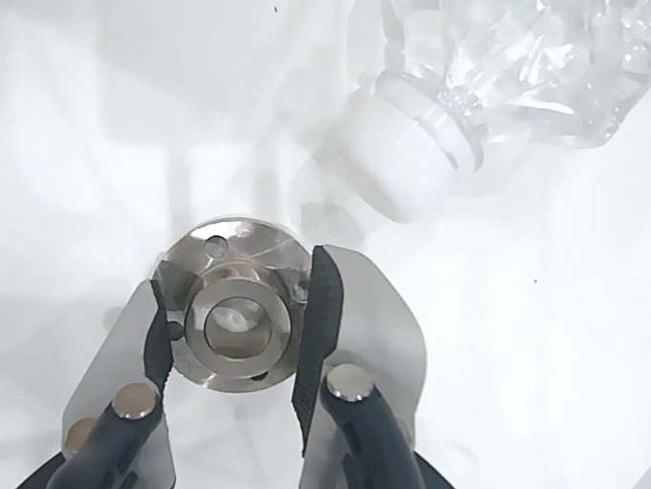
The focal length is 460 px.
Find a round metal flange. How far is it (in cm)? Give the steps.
Position in the image: (235, 280)
Edges: (232, 217), (232, 392)
Span in pixels = 392 - 217 = 175 px
Actual span: about 4.8 cm
Depth = focal length * actual span / span in pixels = 460 * 4.8 / 175 = 12.6 cm
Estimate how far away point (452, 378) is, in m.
0.16
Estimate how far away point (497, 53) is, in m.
0.10
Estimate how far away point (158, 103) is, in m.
0.14
